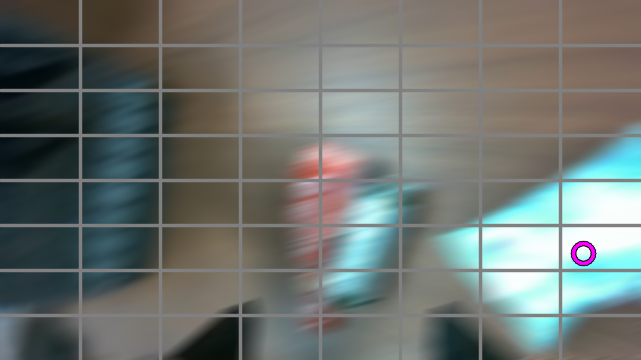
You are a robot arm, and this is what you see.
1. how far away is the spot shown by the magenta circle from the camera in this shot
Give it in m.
0.17
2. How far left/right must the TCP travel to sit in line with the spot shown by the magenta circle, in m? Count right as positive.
+0.12
